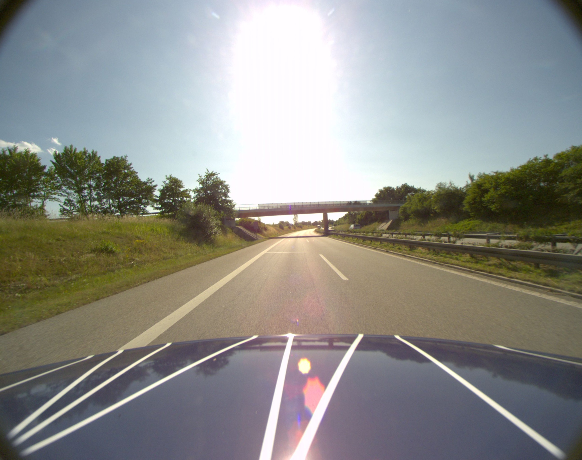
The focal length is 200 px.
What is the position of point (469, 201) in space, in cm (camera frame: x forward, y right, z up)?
(2808, 2438, 424)

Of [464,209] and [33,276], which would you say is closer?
[33,276]

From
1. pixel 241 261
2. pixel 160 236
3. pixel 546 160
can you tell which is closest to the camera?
pixel 241 261

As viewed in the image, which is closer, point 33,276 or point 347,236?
point 33,276

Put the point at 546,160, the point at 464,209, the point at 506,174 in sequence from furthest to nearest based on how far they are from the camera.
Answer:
the point at 464,209, the point at 506,174, the point at 546,160

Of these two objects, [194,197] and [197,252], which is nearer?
[197,252]

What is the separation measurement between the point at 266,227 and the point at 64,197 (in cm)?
3945

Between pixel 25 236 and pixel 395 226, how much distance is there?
5438cm

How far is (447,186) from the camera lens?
3608cm

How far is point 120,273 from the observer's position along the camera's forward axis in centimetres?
958

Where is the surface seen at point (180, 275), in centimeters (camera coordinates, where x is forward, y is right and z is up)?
(786, -428, -164)

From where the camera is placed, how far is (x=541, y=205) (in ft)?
69.5

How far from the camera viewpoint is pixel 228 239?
2624 cm

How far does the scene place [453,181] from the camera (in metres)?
35.0

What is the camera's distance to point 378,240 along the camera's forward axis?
15.0 m

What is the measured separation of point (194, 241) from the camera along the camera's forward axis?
2042cm

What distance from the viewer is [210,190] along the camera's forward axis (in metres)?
34.6

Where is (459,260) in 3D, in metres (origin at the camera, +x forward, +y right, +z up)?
(7.89, 6.45, -1.10)

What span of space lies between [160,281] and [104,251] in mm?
6172

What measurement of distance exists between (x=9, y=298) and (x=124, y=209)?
29.8m

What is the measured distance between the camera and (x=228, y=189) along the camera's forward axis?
3640 cm

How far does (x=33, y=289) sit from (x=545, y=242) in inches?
629

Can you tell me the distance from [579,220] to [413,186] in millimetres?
55987
